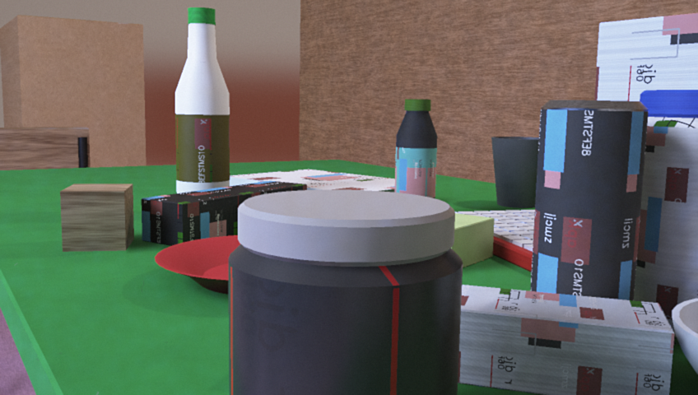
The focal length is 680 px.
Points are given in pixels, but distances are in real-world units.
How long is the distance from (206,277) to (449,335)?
23.7cm

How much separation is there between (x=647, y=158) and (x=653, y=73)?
1.002ft

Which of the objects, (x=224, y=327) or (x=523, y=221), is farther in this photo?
(x=523, y=221)

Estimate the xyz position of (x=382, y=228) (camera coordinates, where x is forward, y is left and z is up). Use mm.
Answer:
(212, -10, -10)

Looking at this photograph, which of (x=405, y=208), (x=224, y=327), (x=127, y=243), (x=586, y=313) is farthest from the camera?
(x=127, y=243)

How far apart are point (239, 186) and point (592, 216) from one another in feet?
1.499

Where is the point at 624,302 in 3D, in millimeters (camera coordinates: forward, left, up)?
(334, -135, -51)

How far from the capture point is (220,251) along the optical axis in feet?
1.788

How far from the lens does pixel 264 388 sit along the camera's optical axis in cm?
22.3

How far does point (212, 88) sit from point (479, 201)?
401 mm

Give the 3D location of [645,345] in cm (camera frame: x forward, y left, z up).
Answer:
(29.5, -12.8, -6.4)

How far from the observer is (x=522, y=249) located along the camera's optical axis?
56.0 cm

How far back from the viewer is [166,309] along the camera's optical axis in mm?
429

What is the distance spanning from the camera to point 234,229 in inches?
26.09

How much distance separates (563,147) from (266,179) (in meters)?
0.618

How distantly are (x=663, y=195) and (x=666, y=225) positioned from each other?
0.016 metres

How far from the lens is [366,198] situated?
0.259 meters

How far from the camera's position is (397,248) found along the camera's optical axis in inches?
8.44

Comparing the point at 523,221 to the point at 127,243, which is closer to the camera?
the point at 127,243

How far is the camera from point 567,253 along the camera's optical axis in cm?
34.6

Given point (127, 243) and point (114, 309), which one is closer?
point (114, 309)

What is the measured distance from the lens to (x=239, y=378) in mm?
233

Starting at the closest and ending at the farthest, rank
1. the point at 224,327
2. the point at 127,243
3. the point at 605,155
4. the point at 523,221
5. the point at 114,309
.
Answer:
the point at 605,155
the point at 224,327
the point at 114,309
the point at 127,243
the point at 523,221
